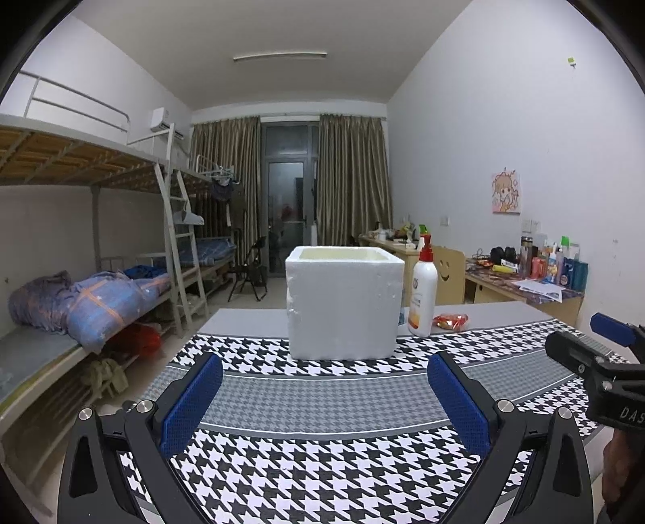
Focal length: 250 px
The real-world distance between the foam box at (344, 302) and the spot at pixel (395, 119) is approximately 395.0 cm.
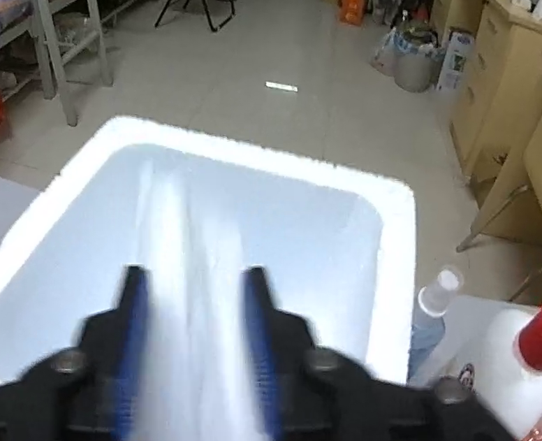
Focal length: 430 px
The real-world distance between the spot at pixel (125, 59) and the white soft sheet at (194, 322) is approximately 234.5 cm.
